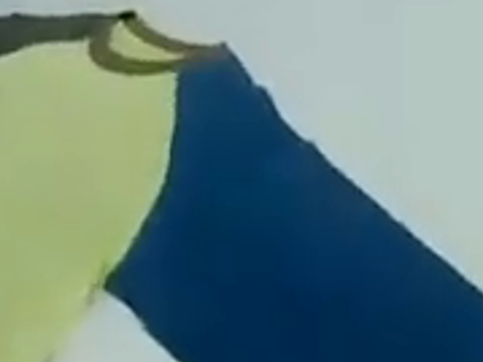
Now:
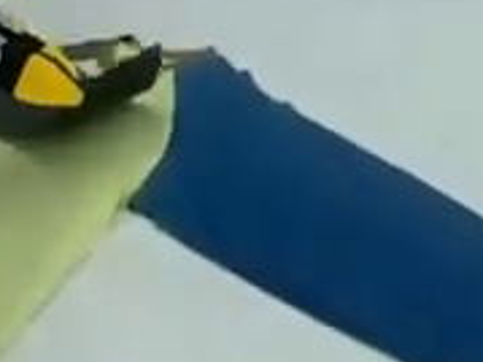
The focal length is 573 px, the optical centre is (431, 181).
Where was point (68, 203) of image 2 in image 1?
[33, 266]
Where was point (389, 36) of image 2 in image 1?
[443, 51]
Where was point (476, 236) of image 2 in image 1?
out of view
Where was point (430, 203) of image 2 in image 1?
out of view
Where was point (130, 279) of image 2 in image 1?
out of view
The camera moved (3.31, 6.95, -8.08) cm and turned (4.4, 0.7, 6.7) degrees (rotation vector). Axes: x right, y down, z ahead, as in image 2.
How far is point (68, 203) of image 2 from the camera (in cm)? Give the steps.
Match in image 1: (33, 266)
Lens distortion: too large to triangulate
Depth by eye ≈ 30.9 cm
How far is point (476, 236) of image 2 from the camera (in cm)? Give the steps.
Match in image 1: out of view, so can't triangulate
Depth by eye ≈ 30.7 cm
